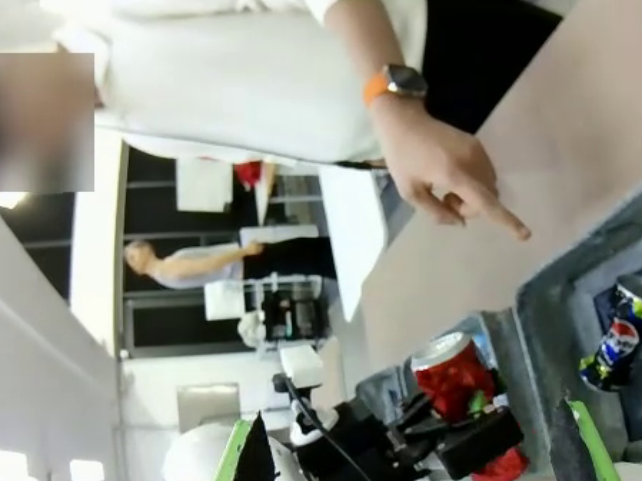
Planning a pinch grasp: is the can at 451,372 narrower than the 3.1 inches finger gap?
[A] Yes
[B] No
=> A
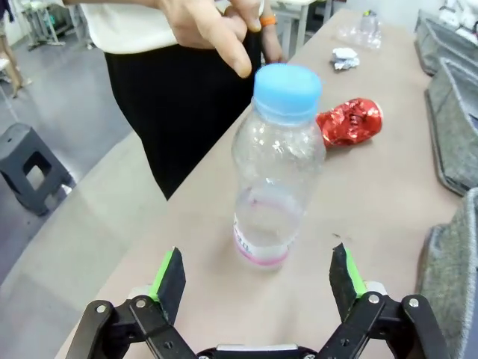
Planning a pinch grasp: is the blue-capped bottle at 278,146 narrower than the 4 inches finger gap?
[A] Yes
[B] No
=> A
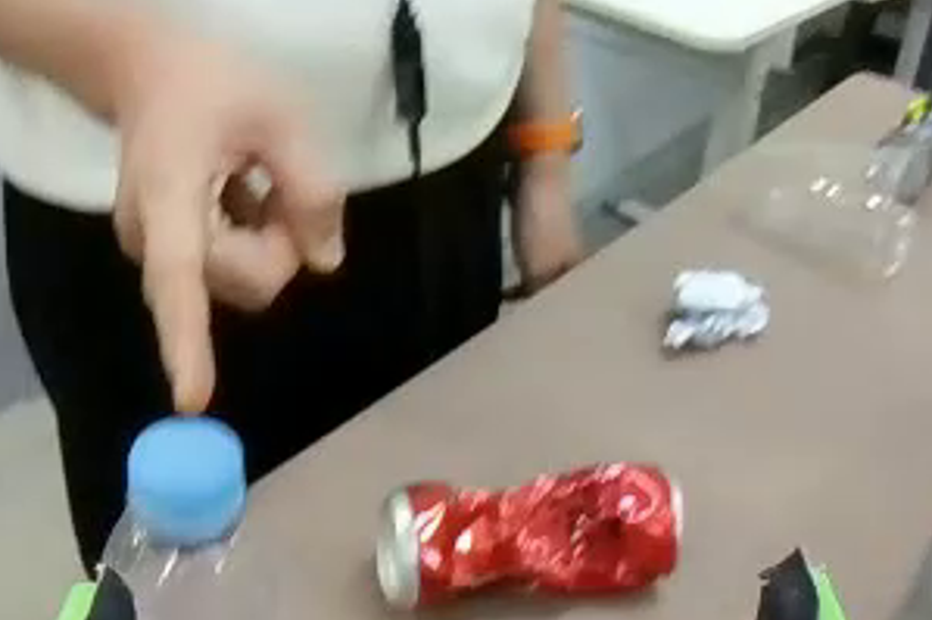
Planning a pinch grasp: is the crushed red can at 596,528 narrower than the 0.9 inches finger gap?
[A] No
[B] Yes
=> A
